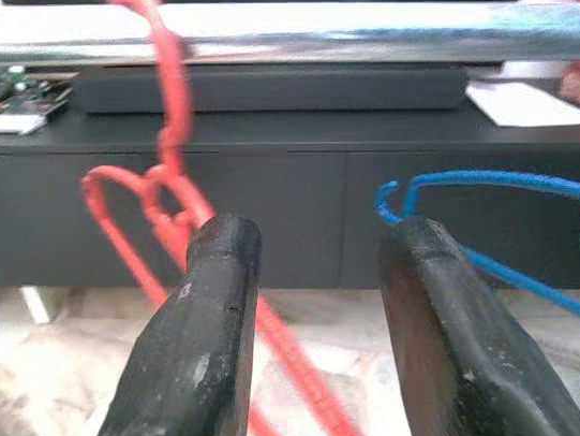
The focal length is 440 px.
Q: between the surface at column 207, row 323 and the surface at column 240, row 32 which is further from camera
A: The surface at column 240, row 32
Q: Distance of the surface at column 136, row 359 from the lens?
A: 6.0 cm
Q: Length of the straight line joining the surface at column 240, row 32 and the surface at column 43, row 419?
A: 103.1 cm
Q: Please report the distance between the lens and the surface at column 494, row 105.
A: 85.7 cm
